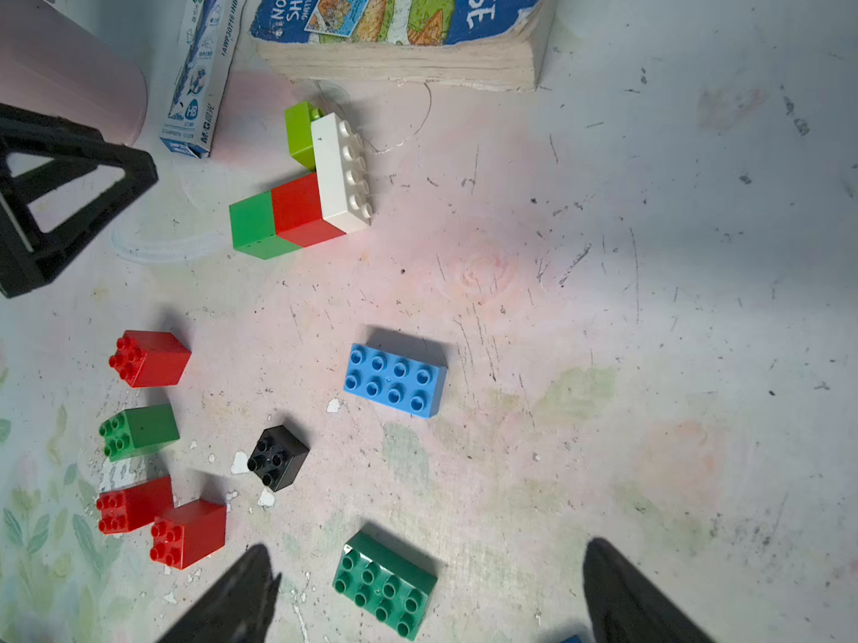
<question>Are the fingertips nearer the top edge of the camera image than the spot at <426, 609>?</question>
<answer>yes</answer>
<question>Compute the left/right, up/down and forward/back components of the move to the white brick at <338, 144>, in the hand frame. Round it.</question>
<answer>2 inches to the left, 3 inches up and 9 inches forward</answer>
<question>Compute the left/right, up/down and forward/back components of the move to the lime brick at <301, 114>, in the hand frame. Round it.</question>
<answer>3 inches to the left, 4 inches up and 10 inches forward</answer>
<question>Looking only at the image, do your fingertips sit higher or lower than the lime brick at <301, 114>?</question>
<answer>lower</answer>
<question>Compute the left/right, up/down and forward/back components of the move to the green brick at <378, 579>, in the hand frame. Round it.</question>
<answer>1 inch to the left, 6 inches down and 4 inches forward</answer>
